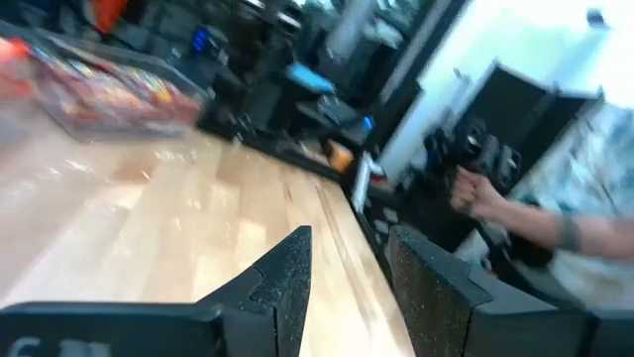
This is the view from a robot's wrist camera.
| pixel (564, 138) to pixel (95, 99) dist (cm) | 282.8 |
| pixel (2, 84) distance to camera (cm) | 38.8 |
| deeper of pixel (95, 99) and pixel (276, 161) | pixel (276, 161) |
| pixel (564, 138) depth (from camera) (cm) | 232.9 |
